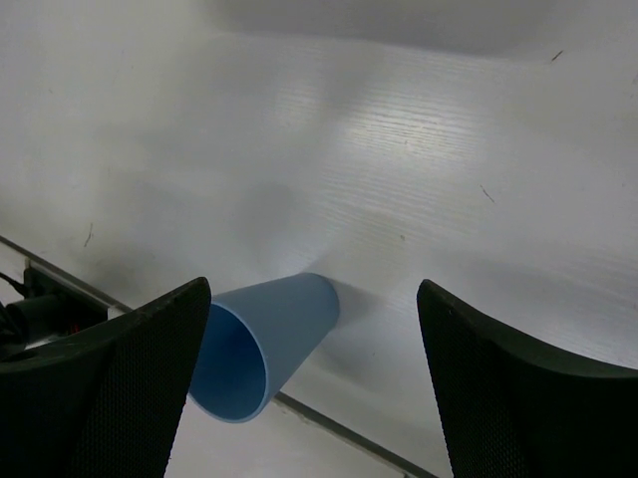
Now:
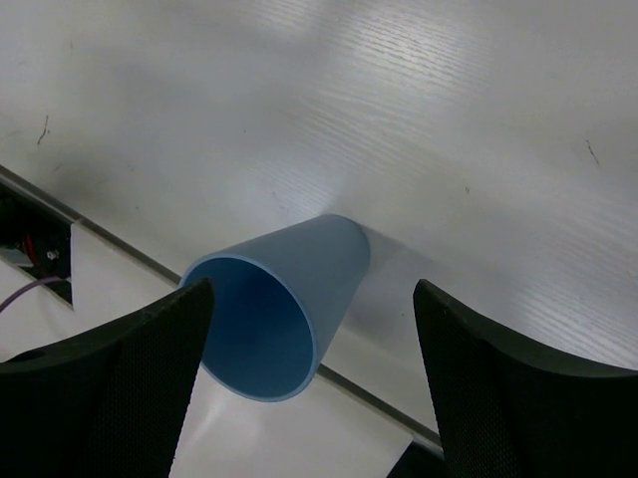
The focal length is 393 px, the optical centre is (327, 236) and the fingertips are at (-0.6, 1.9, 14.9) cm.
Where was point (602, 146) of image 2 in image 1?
[493, 189]
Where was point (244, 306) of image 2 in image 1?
[230, 353]
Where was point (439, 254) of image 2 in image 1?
[392, 295]
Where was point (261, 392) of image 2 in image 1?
[233, 416]
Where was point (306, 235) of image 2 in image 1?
[281, 288]
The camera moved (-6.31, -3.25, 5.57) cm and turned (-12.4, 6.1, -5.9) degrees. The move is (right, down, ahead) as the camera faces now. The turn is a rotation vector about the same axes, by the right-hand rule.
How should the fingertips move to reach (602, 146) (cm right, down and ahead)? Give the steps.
Same point in image 1: (493, 189)
Lens distortion: small
With the camera's turn undone = (493, 189) rotated by (12.4, -6.1, 5.9) degrees = (460, 119)
Parallax in x = 460 - 602 = -142 px
Pixels from centre = 460 - 327 = 133 px
Depth = (focal length * move right - pixels from centre * move ahead) / parallax = (393 * (-6.31) - 133 * 5.57) / (-142) = (-2479.83 - 740.81) / (-142) = -3220.64 / (-142) = 22.7 cm
Right of the camera ~ 16.1 cm
Down from the camera ~ -5.2 cm
Offset = (right, down, depth) - fingertips = (16.1, -5.2, 22.7) - (-0.6, 1.9, 14.9) = (16.7, -7.1, 7.8) cm
Between the fingers? no
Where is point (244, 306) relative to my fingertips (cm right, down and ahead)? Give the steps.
Same point in image 1: (230, 353)
Lens distortion: small
With the camera's turn undone = (230, 353) rotated by (12.4, -6.1, 5.9) degrees = (181, 255)
Parallax in x = 181 - 244 = -63 px
Pixels from centre = 181 - 327 = -146 px
Depth = (focal length * move right - pixels from centre * move ahead) / parallax = (393 * (-6.31) - (-146) * 5.57) / (-63) = (-2479.83 - (-813.22)) / (-63) = -1666.61 / (-63) = 26.5 cm
Right of the camera = (x - centre x) * depth / focal length = (244 - 327) * 26.5 / 393 = -5.6 cm
Down from the camera = (y - centre y) * depth / focal length = (306 - 236) * 26.5 / 393 = 4.7 cm
Offset = (right, down, depth) - fingertips = (-5.6, 4.7, 26.5) - (-0.6, 1.9, 14.9) = (-5.0, 2.8, 11.6) cm
Between the fingers? no
